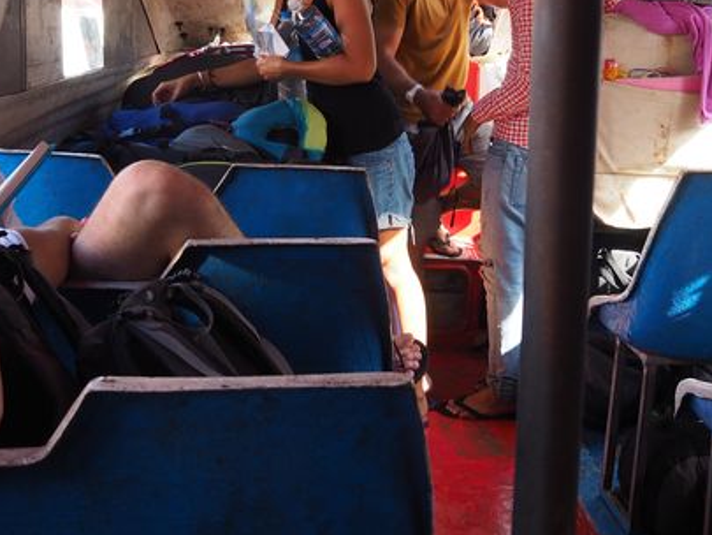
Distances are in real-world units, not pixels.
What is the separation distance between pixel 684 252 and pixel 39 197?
171 cm

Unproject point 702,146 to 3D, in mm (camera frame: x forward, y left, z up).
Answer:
(3050, -1166, 406)

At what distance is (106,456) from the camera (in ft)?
3.15

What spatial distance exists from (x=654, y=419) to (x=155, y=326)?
5.86ft

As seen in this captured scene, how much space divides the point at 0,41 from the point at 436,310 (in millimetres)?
2093

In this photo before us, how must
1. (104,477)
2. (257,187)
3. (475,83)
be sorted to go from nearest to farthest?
1. (104,477)
2. (257,187)
3. (475,83)

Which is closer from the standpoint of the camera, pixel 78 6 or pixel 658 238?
pixel 658 238

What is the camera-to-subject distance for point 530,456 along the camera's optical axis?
0.80 metres

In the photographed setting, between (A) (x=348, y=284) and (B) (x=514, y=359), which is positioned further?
(B) (x=514, y=359)

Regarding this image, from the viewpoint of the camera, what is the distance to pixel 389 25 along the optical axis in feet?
10.8

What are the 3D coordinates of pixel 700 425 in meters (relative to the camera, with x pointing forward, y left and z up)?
(2.54, -0.95, -0.43)

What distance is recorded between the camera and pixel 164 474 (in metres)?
0.97

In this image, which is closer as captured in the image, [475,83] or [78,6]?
[78,6]

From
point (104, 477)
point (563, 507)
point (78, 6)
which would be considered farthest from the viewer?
point (78, 6)

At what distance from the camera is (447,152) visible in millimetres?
3556

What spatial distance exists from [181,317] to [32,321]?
0.72ft

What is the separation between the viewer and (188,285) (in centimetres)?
142

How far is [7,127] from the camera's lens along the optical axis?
296 cm

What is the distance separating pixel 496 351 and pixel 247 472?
2302 mm

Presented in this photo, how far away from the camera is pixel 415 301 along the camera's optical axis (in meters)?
3.05

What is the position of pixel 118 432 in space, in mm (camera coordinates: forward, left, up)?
(951, 242, -167)

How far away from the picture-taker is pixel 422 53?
135 inches

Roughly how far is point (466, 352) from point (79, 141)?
183 centimetres
